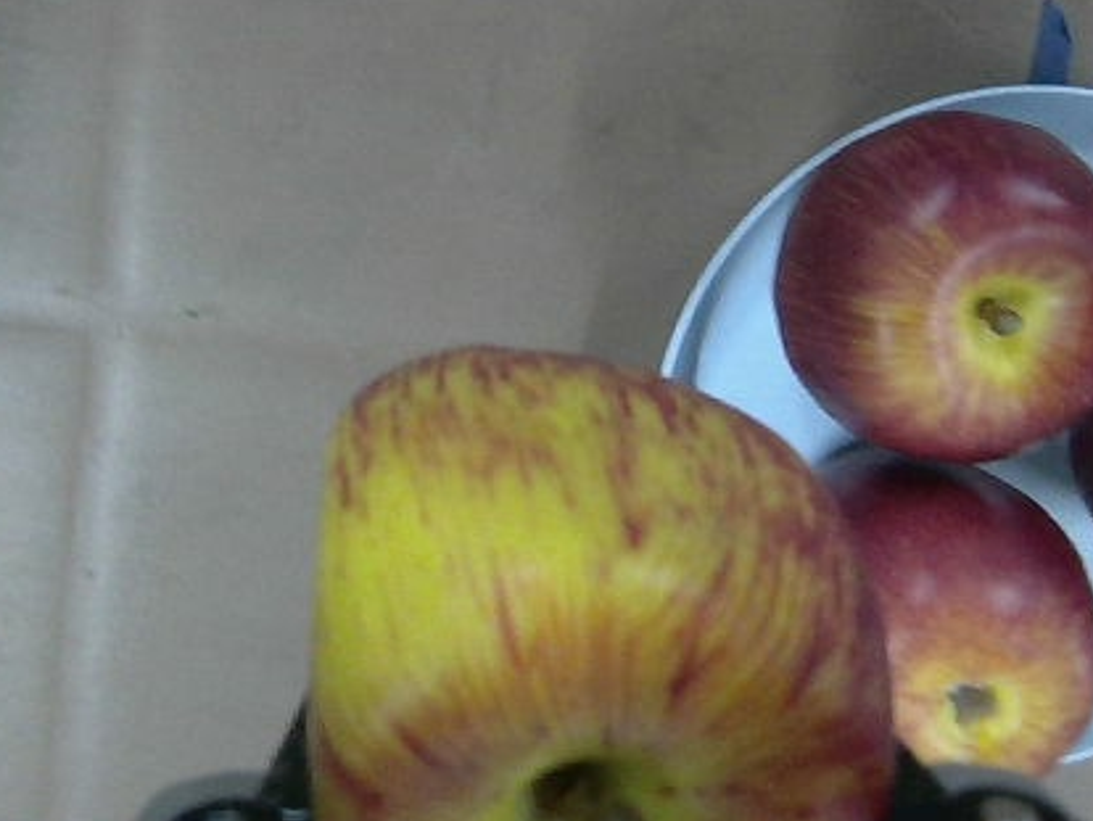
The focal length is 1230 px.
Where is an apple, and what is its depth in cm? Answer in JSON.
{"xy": [597, 640], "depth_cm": 10.8}
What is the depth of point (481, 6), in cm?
31.5
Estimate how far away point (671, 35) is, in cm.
31.7
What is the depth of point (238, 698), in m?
0.344
